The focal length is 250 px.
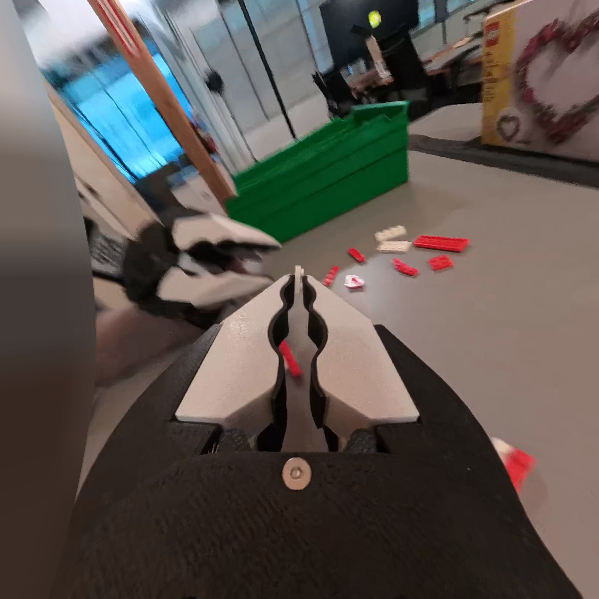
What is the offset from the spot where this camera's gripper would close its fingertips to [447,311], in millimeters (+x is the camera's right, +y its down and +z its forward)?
(117, 23, 46)

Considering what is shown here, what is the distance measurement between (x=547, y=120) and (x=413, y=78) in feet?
7.287

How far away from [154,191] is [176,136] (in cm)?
193.2

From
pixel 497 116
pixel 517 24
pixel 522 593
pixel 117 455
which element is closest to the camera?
pixel 522 593

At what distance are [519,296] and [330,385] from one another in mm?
190

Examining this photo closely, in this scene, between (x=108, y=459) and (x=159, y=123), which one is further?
(x=159, y=123)

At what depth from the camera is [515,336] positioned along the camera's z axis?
0.541 ft

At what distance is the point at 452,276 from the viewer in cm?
22.2

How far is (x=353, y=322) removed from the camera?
97 millimetres

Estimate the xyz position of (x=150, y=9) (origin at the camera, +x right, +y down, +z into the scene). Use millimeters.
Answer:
(-1954, -3799, 3296)

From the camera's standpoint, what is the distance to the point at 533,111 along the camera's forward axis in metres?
0.286

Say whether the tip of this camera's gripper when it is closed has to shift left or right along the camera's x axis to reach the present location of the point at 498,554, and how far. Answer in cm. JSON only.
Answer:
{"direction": "right", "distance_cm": 3.2}

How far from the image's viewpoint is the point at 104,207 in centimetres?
278.2

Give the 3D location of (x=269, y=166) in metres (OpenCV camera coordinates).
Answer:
(-0.063, -0.276, 0.522)

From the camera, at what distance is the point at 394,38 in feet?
5.826

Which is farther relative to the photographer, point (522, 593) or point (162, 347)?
point (162, 347)

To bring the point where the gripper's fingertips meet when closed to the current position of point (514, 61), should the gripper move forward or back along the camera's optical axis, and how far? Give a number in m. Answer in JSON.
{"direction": "forward", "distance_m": 0.130}

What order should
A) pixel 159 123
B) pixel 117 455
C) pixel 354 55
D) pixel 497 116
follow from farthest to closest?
pixel 354 55 > pixel 159 123 > pixel 497 116 > pixel 117 455

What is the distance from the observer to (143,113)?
3.941 meters

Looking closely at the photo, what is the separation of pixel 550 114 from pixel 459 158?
0.363ft

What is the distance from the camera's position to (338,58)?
15.446 feet

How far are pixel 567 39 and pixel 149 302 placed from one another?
17.30 inches

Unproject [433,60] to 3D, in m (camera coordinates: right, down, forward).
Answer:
(1.162, -2.076, 2.184)

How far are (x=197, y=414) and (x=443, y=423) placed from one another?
0.063 m

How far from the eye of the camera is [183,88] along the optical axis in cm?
430.0

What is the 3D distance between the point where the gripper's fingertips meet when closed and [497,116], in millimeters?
394

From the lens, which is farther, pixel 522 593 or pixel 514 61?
pixel 514 61
